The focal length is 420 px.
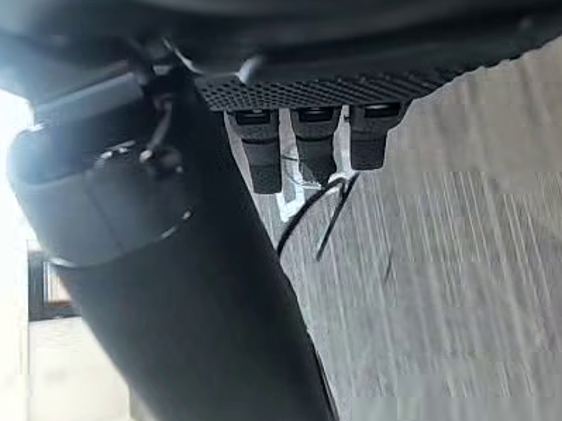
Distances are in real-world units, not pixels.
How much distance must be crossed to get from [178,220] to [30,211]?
1.9cm

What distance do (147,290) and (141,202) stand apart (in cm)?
1.4

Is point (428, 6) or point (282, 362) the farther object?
point (282, 362)

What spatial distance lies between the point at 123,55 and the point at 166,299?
35 millimetres

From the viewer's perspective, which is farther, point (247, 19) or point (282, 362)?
point (282, 362)

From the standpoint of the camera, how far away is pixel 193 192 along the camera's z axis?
0.199ft

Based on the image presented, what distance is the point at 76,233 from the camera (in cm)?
5.6

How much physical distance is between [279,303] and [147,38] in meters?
0.046

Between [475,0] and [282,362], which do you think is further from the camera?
[282,362]

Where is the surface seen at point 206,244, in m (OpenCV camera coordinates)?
(-0.011, 0.005, 0.063)

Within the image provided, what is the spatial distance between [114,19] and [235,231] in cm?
3.3

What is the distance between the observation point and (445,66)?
0.210 ft

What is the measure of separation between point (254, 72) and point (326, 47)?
11 mm

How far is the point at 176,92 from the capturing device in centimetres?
6.0

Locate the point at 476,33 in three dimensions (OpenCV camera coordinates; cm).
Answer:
(2.5, -2.3, 5.6)

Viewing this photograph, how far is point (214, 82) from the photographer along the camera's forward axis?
0.081 m

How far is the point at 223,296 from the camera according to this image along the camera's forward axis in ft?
0.215

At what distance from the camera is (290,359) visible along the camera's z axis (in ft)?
0.245

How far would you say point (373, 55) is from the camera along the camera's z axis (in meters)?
0.057

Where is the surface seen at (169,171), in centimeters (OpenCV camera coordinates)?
(-1.6, -0.5, 5.8)

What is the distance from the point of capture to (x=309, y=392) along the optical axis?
0.262 feet
